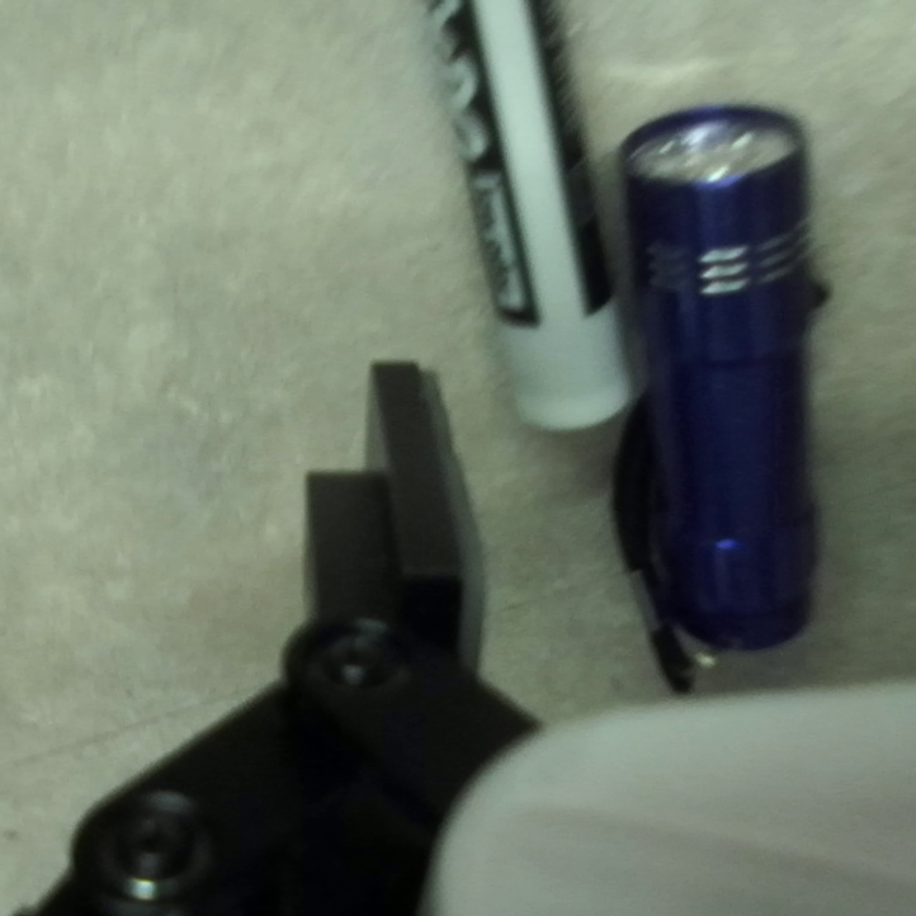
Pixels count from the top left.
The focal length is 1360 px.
Q1. Is less or more of the blue metallic flashlight at (x=711, y=159) found on the photo's left half than on its right half?
A1. Less

Q2. Which of the image's two halves, left or right, should you print if you want the blue metallic flashlight at (x=711, y=159) out of the print?
A2. Left

